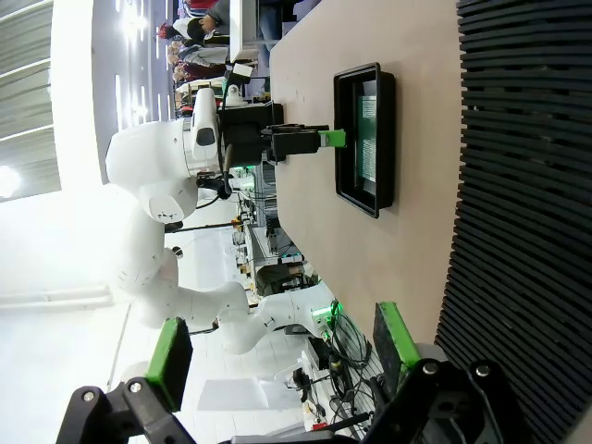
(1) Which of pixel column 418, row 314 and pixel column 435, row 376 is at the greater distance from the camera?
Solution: pixel column 418, row 314
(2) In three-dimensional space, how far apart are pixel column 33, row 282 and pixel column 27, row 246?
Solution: around 526 mm
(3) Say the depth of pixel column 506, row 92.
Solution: around 194 mm
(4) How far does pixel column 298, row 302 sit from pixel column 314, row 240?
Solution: around 366 mm
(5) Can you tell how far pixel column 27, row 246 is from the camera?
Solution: around 3429 mm
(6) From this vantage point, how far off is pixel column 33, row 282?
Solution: around 3571 mm
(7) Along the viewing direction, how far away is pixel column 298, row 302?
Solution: around 1090 mm
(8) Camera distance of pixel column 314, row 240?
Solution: around 794 mm
